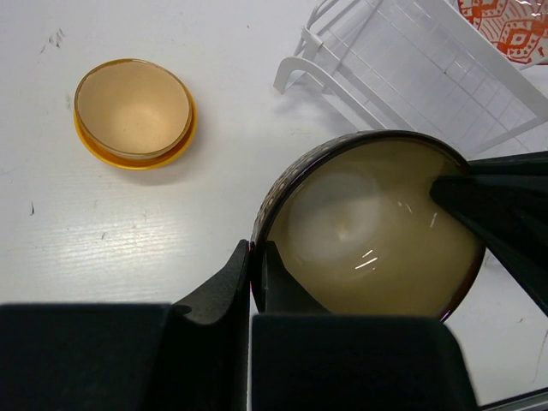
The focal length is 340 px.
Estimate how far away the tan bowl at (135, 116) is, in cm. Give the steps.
Physical size ≈ 11.6 cm
Opposite edges: (135, 60), (135, 168)
Size in the image = 168 − 60 = 108 px
Distance = focal length × physical size ÷ size in the image = 340 × 11.6 ÷ 108 = 36.5 cm
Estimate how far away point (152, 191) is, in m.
0.398
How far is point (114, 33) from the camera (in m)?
0.428
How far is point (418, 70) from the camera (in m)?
0.518
